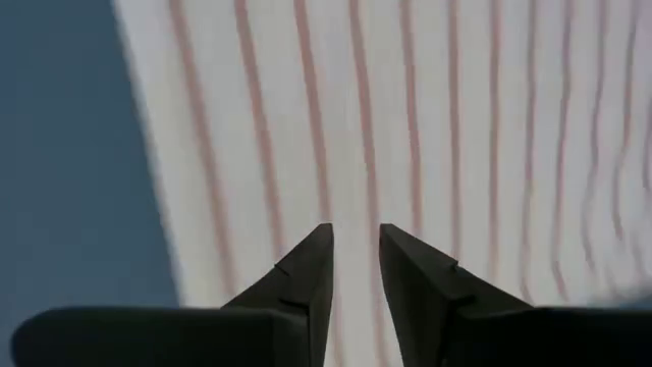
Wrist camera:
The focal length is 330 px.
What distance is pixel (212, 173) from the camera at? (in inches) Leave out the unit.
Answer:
7.6
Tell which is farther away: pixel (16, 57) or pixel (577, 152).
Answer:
pixel (577, 152)
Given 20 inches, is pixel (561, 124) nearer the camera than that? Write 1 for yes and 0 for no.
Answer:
1
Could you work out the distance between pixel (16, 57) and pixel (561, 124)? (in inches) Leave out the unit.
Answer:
13.9
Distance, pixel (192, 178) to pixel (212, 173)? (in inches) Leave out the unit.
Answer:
0.5
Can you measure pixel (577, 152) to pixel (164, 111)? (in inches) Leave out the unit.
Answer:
12.1
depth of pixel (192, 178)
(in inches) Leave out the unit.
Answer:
7.4
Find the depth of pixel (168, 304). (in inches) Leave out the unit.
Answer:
7.7
